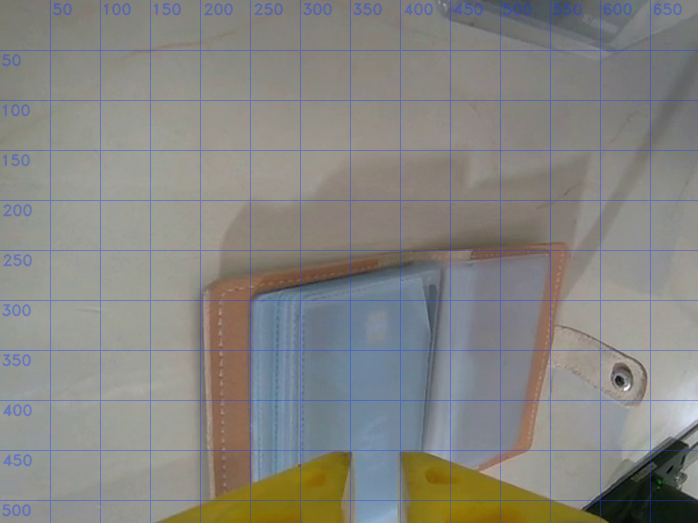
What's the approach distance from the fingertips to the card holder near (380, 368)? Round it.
6 cm
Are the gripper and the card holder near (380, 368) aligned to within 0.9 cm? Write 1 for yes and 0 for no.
0
